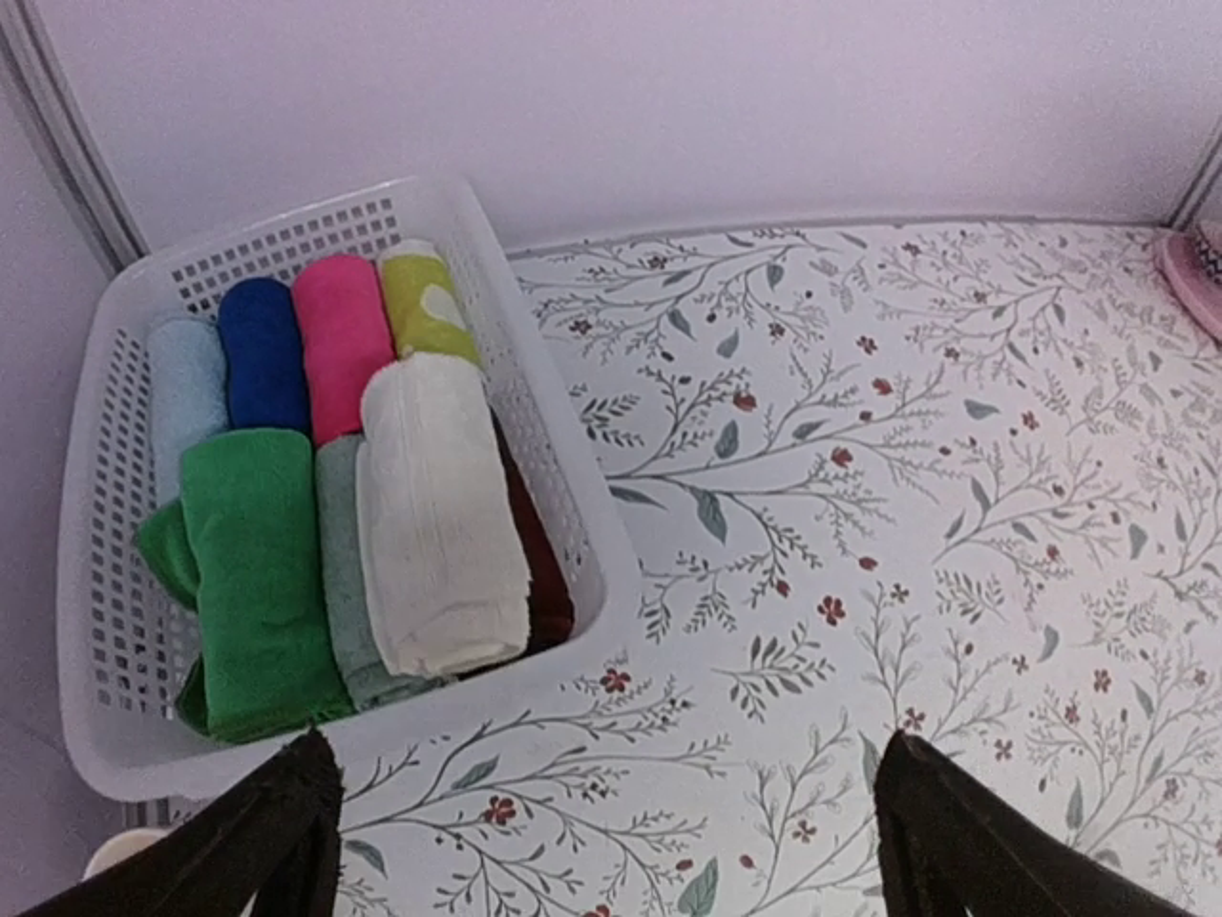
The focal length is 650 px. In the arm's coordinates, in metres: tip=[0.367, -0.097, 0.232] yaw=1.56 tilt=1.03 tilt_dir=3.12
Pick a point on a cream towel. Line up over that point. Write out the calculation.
Cream towel: pixel (443, 558)
Going straight down, the gripper lands at: (599, 813)
Gap right in the picture ≈ -0.059 m
Gap up in the picture ≈ 0.088 m
Picture right, in the arm's axes = (cos(yaw), sin(yaw)) = (cos(1.56), sin(1.56)) = (0.011, 1.000)
Picture up, in the arm's axes = (-sin(yaw), cos(yaw)) = (-1.000, 0.011)
Move = gap right · picture right + gap up · picture up = -0.059 · (0.011, 1.000) + 0.088 · (-1.000, 0.011) = (-0.089, -0.058) m
New position = tip + move = (0.367, -0.097) + (-0.089, -0.058) = (0.278, -0.155) m
Length of the move = √((-0.089)² + (-0.058)²) = 0.106 m
Lined up before moving (within 0.02 m)? 0.106 ≥ 0.02, so no
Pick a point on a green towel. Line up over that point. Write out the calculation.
Green towel: pixel (264, 679)
Going straight down, the gripper lands at: (599, 813)
Gap right in the picture ≈ -0.148 m
Gap up in the picture ≈ 0.044 m
Picture right, in the arm's axes = (cos(yaw), sin(yaw)) = (cos(1.56), sin(1.56)) = (0.011, 1.000)
Picture up, in the arm's axes = (-sin(yaw), cos(yaw)) = (-1.000, 0.011)
Move = gap right · picture right + gap up · picture up = -0.148 · (0.011, 1.000) + 0.044 · (-1.000, 0.011) = (-0.046, -0.148) m
New position = tip + move = (0.367, -0.097) + (-0.046, -0.148) = (0.321, -0.245) m
Length of the move = √((-0.046)² + (-0.148)²) = 0.155 m
Lined up before moving (within 0.02 m)? 0.155 ≥ 0.02, so no
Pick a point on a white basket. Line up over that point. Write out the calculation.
White basket: pixel (128, 640)
Going straight down, the gripper lands at: (599, 813)
Gap right in the picture ≈ -0.239 m
Gap up in the picture ≈ 0.053 m
Picture right, in the arm's axes = (cos(yaw), sin(yaw)) = (cos(1.56), sin(1.56)) = (0.011, 1.000)
Picture up, in the arm's axes = (-sin(yaw), cos(yaw)) = (-1.000, 0.011)
Move = gap right · picture right + gap up · picture up = -0.239 · (0.011, 1.000) + 0.053 · (-1.000, 0.011) = (-0.056, -0.238) m
New position = tip + move = (0.367, -0.097) + (-0.056, -0.238) = (0.311, -0.335) m
Length of the move = √((-0.056)² + (-0.238)²) = 0.244 m
Lined up before moving (within 0.02 m)? 0.244 ≥ 0.02, so no
